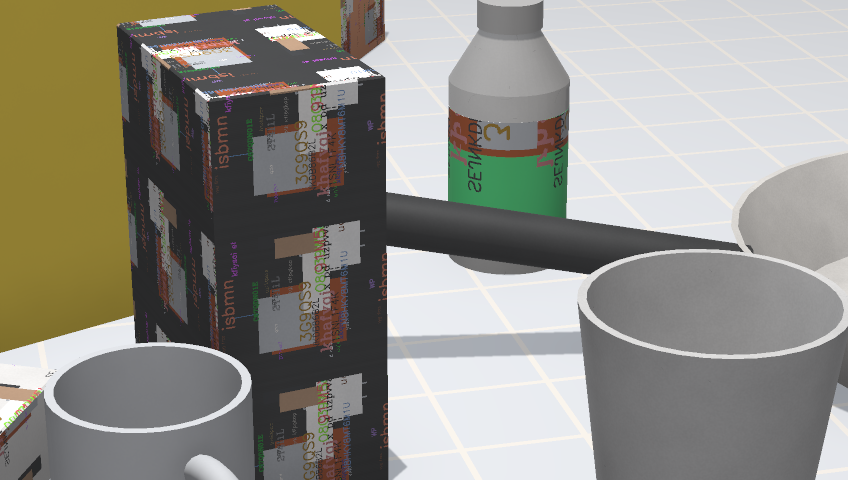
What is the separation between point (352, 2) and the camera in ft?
4.002

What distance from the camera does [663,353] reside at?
605mm

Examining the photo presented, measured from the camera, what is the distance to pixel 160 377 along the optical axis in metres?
0.669

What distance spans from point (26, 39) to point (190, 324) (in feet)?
0.537

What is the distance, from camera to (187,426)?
0.611m

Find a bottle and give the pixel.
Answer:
(508, 121)

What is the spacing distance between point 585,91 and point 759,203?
29.7cm

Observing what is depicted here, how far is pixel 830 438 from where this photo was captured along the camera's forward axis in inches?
30.56

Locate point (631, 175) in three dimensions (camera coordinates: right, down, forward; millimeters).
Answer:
(109, -34, 1051)

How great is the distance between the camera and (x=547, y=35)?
1.295 metres

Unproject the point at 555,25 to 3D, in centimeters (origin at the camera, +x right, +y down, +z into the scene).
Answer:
(8.6, -14.1, 131.7)

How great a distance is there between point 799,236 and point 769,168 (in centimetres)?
14.6

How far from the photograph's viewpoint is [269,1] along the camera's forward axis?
0.879 m

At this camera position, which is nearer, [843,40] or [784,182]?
[784,182]

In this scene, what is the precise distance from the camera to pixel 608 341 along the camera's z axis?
2.030 feet

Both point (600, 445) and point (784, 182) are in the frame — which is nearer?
point (600, 445)

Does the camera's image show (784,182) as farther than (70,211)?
Yes

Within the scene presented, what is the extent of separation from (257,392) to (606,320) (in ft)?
0.422
